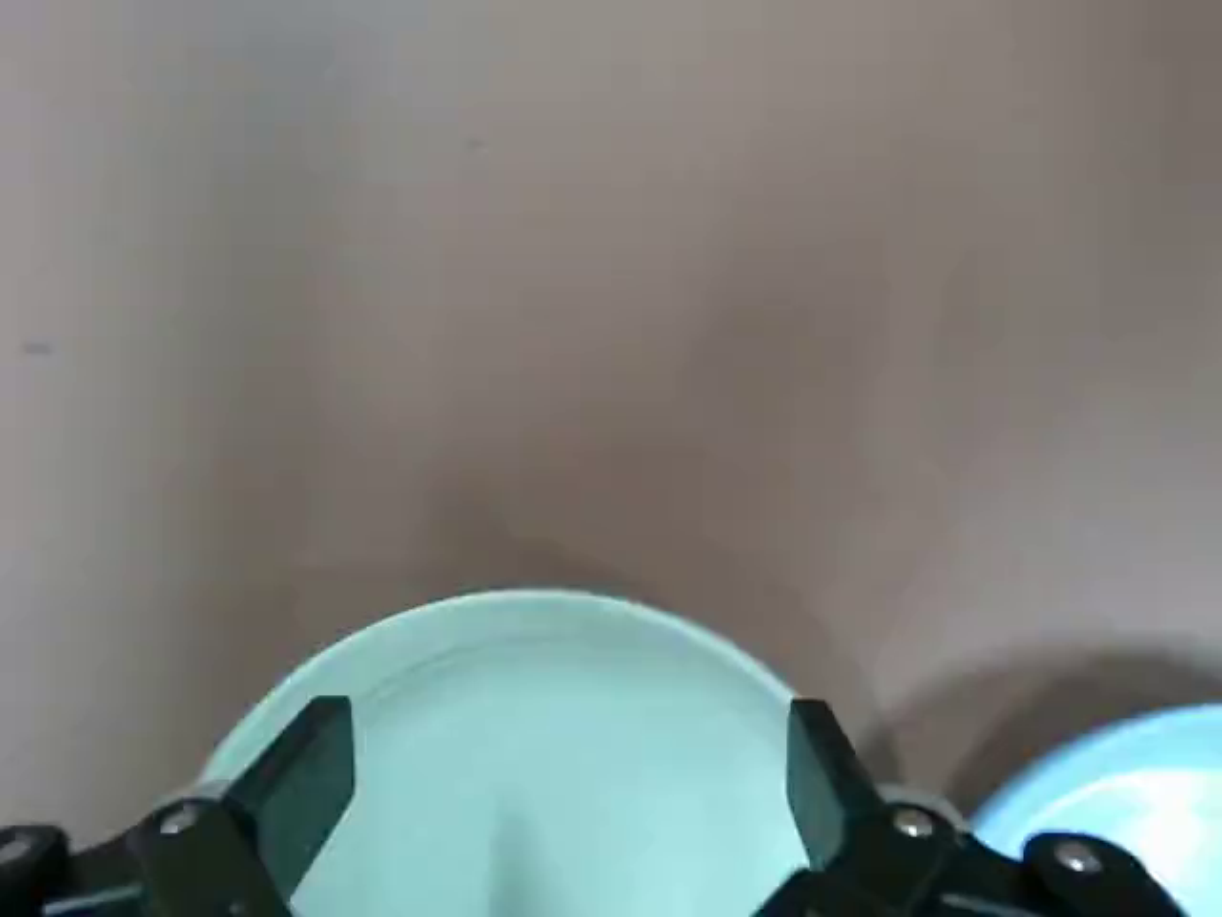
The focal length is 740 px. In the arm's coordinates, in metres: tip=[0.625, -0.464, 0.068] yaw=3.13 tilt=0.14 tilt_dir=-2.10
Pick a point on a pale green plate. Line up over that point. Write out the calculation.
Pale green plate: pixel (569, 753)
Going straight down, the gripper lands at: (575, 648)
Offset right in the image ≈ -0.002 m
Offset up in the image ≈ -0.032 m
Image right, in the arm's axes = (cos(yaw), sin(yaw)) = (cos(3.13), sin(3.13)) = (-1.000, 0.012)
Image up, in the arm's axes = (-sin(yaw), cos(yaw)) = (-0.012, -1.000)
Move = offset right × image right + offset up × image up = -0.002 × (-1.000, 0.012) + (-0.032) × (-0.012, -1.000) = (0.002, 0.032) m
Target = tip + move = (0.625, -0.464) + (0.002, 0.032) = (0.627, -0.432) m
Distance to move = √(0.002² + 0.032²) = 0.032 m
Lined up before the move (within 0.02 m)? 0.032 ≥ 0.02, so no
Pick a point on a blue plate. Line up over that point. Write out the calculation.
Blue plate: pixel (1135, 784)
Going straight down, the gripper lands at: (575, 648)
Offset right in the image ≈ 0.178 m
Offset up in the image ≈ -0.051 m
Image right, in the arm's axes = (cos(yaw), sin(yaw)) = (cos(3.13), sin(3.13)) = (-1.000, 0.012)
Image up, in the arm's axes = (-sin(yaw), cos(yaw)) = (-0.012, -1.000)
Move = offset right × image right + offset up × image up = 0.178 × (-1.000, 0.012) + (-0.051) × (-0.012, -1.000) = (-0.177, 0.053) m
Target = tip + move = (0.625, -0.464) + (-0.177, 0.053) = (0.448, -0.411) m
Distance to move = √((-0.177)² + 0.053²) = 0.185 m
Lined up before the move (within 0.02 m)? 0.185 ≥ 0.02, so no
